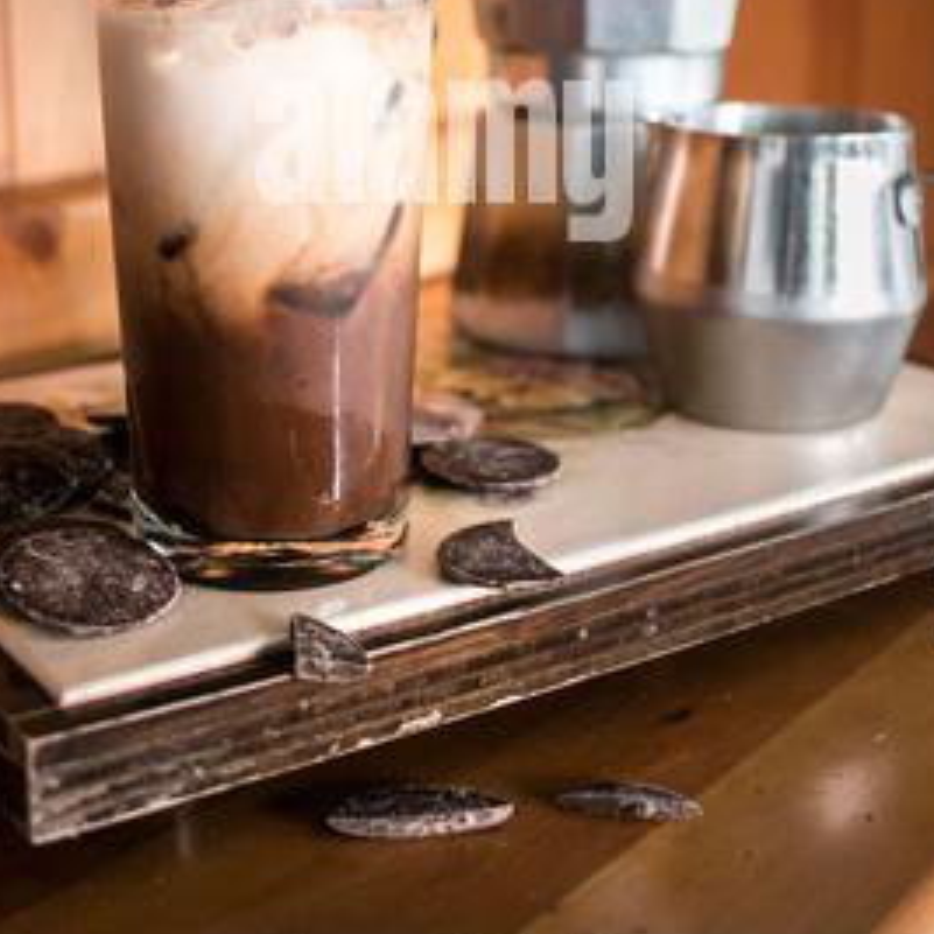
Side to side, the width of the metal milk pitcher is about 0.070m.
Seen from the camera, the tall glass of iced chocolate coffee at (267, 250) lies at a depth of 0.590m.
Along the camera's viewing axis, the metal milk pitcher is 0.686m out.
